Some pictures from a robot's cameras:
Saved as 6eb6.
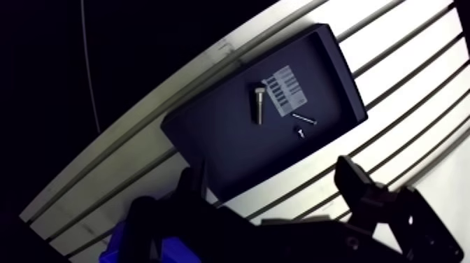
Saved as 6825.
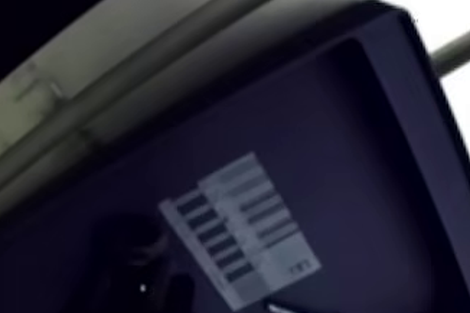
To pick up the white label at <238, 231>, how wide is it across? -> Looks like 1.4 in.
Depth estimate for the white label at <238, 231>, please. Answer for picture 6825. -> It's 7.2 in away.
